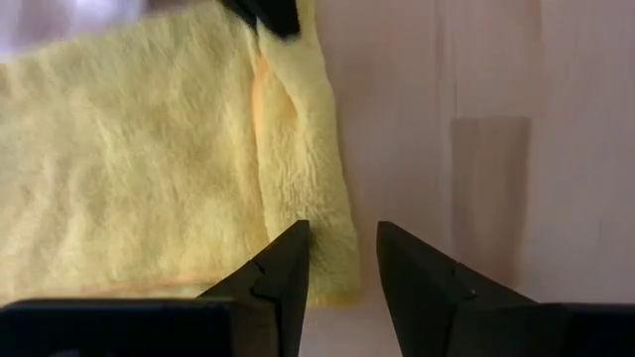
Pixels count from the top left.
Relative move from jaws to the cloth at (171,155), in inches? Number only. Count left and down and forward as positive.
[3.1, -0.6, 1.9]
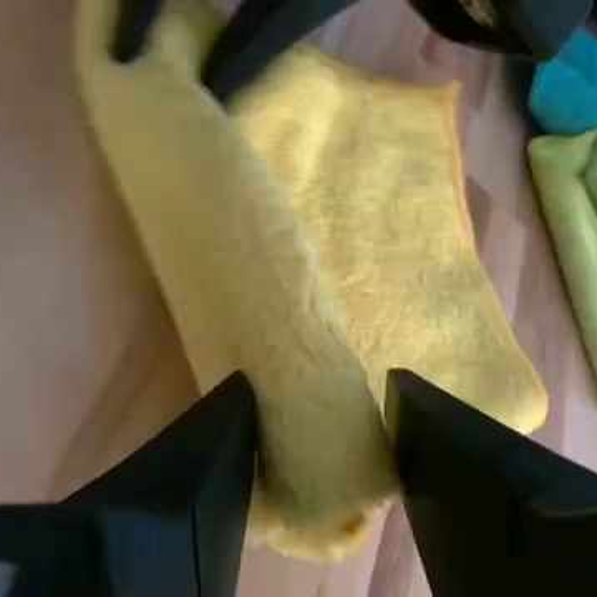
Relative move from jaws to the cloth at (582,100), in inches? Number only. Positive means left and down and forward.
[-5.4, -2.2, 6.9]
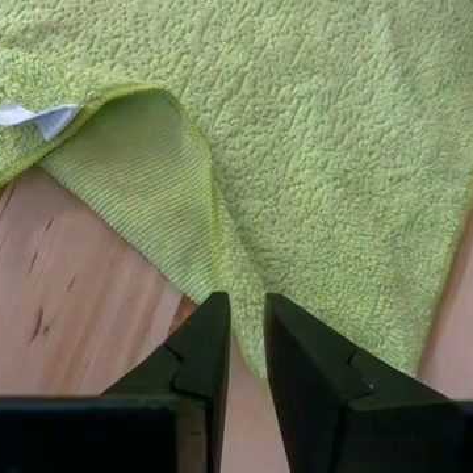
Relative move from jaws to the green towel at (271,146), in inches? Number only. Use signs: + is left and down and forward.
[-0.6, -1.2, 3.8]
